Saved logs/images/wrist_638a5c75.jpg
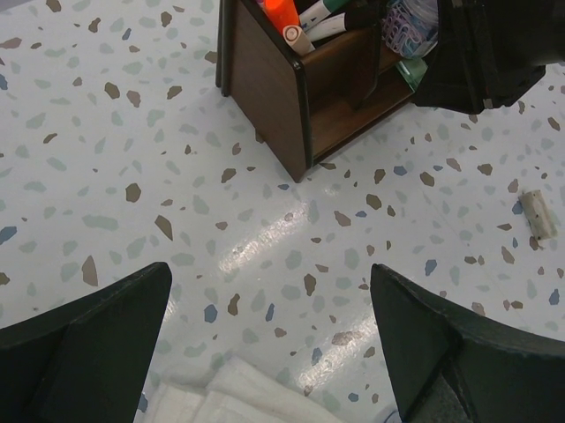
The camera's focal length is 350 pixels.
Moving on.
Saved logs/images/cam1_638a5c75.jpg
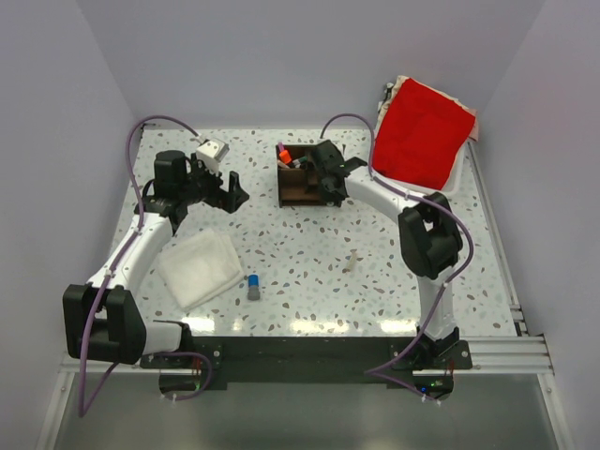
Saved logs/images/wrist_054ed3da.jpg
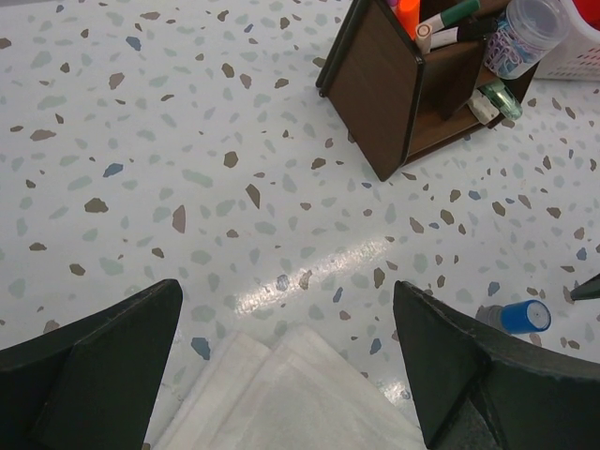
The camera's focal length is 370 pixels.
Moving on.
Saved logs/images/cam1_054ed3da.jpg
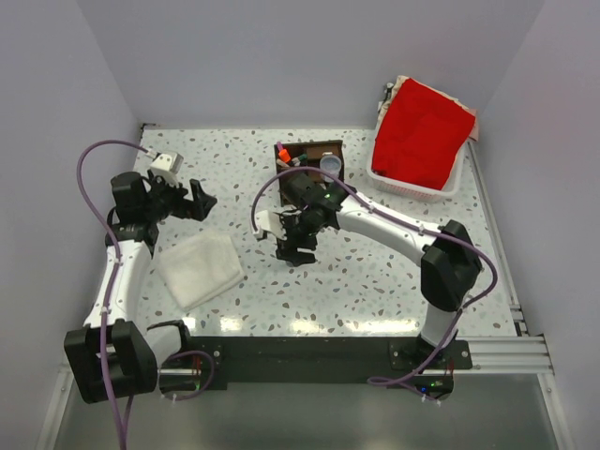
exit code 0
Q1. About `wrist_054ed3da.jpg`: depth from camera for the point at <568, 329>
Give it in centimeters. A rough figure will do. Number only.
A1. 39

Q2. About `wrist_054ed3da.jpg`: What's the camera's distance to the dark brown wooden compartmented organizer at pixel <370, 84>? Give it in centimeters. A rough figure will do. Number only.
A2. 34

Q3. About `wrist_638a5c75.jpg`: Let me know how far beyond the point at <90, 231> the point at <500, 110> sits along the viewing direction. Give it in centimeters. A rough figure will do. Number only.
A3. 11

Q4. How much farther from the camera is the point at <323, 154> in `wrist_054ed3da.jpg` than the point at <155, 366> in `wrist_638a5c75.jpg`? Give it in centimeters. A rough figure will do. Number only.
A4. 10

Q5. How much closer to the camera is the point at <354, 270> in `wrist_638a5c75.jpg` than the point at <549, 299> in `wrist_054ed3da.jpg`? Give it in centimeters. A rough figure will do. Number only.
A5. 5

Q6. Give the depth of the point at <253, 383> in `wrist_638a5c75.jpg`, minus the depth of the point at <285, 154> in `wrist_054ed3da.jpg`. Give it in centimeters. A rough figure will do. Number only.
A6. -10

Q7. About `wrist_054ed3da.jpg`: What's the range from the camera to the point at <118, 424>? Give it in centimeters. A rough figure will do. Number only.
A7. 10

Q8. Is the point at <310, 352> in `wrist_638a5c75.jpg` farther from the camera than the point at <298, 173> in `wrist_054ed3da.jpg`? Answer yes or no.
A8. no

